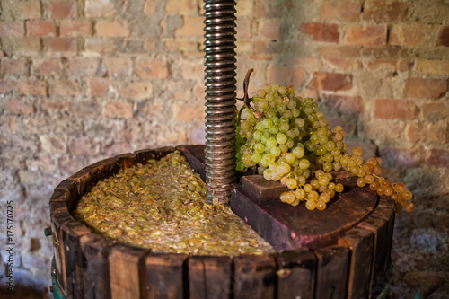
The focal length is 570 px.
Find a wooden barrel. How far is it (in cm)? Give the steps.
Position in the image: (289, 229)
Endpoints: (55, 242), (389, 245)
Apparent span = √((389 - 55)² + (245 - 242)²) = 334 px
True span ≈ 47.5 cm
Depth = focal length × true span / apparent span = 570 × 47.5 / 334 = 81.1 cm
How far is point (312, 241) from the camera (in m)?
0.81
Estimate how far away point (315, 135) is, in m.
0.97
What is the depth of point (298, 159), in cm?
92.7
